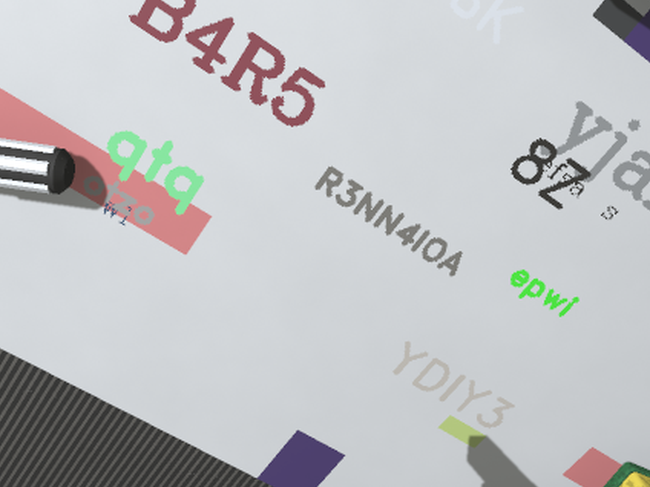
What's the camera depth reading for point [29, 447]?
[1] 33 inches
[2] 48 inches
[2] 48 inches
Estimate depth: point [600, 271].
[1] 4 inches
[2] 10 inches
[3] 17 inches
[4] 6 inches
[2] 10 inches
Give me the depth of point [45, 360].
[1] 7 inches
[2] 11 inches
[2] 11 inches
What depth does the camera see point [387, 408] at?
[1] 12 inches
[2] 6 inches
[1] 12 inches
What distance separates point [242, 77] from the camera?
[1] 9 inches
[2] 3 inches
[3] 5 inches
[1] 9 inches
